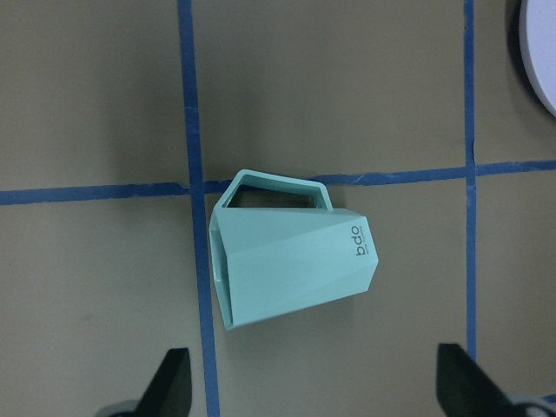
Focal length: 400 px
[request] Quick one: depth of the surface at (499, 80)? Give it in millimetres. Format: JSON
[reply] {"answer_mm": 358}
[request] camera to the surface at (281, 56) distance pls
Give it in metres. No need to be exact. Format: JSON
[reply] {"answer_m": 0.31}
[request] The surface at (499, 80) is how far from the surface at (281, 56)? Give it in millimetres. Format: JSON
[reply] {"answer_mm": 201}
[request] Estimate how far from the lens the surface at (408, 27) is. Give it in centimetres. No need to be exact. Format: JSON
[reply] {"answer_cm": 33}
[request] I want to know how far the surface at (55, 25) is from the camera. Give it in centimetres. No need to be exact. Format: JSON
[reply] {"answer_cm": 27}
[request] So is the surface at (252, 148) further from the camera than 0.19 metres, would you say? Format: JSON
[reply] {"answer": true}
